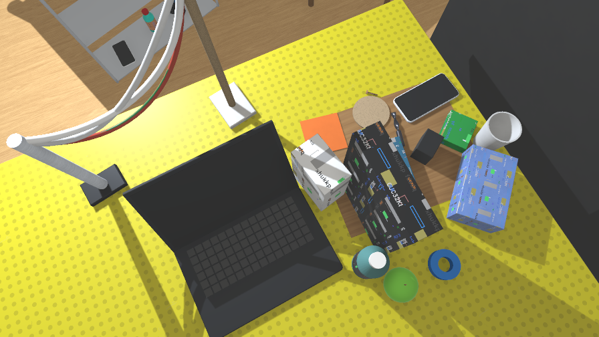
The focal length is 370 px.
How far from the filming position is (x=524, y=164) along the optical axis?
46.89 inches

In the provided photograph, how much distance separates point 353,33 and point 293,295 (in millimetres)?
691

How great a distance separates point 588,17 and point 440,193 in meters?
0.492

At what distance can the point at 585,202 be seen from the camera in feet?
3.376

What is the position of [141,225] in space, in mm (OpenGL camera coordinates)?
(-365, -132, -855)

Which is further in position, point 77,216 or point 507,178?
point 77,216

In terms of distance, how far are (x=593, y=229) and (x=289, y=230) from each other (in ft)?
2.868

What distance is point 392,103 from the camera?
36.88 inches

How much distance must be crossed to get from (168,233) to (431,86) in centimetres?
72.1

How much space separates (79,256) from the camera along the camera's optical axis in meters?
0.837

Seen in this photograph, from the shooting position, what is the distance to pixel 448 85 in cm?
94.0

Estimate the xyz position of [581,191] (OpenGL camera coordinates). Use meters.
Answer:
(0.780, -0.064, -1.025)

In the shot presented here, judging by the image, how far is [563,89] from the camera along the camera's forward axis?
940 millimetres

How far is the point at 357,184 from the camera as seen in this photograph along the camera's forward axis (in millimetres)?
733

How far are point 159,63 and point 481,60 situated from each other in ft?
3.222

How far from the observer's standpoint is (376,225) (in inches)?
28.54

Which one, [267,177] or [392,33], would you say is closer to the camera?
[267,177]

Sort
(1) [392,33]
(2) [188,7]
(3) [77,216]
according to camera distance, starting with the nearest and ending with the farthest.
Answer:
1. (2) [188,7]
2. (3) [77,216]
3. (1) [392,33]

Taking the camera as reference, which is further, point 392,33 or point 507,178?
point 392,33

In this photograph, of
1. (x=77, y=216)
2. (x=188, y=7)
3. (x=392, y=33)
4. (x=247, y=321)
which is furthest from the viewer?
(x=392, y=33)

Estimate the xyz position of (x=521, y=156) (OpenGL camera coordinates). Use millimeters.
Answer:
(713, 38, -1188)

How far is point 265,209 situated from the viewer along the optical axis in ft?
2.783

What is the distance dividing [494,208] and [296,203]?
1.402 ft
